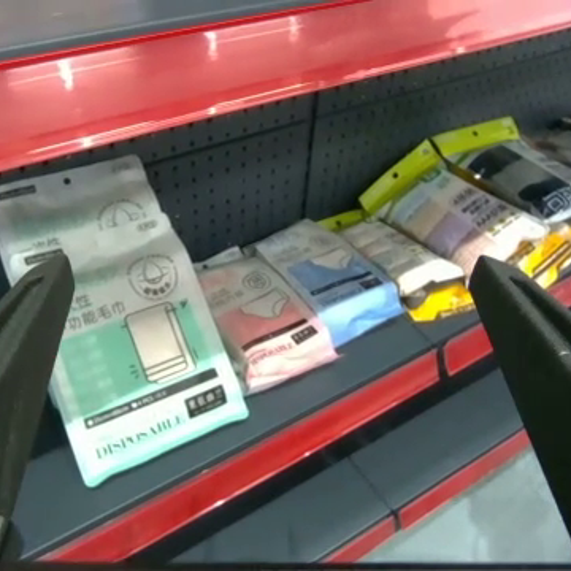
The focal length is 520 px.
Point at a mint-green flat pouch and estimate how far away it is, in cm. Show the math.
Position in the image: (126, 341)
Opposite edges: (86, 245), (168, 450)
Apparent size = √((168 - 86)² + (450 - 245)²) = 221 px
Physical size ≈ 23.4 cm
Distance from the camera = focal length × physical size / apparent size = 520 × 23.4 / 221 = 55.1 cm
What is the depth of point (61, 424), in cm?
55.8
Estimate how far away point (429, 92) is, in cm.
78.6
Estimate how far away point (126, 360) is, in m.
0.528
